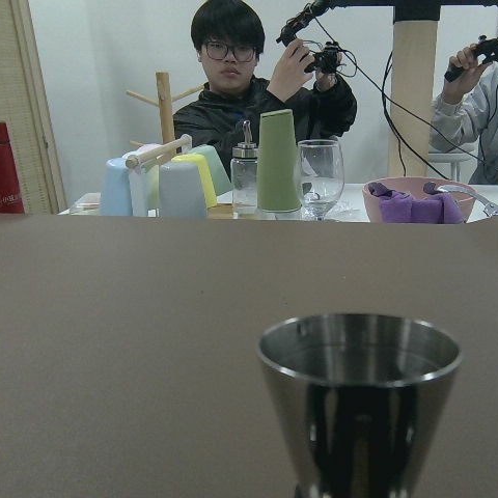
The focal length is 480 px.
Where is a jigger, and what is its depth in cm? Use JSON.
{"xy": [346, 435], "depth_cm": 13.8}
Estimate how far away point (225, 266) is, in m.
0.501
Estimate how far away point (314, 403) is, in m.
0.137
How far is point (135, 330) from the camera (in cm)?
38.0
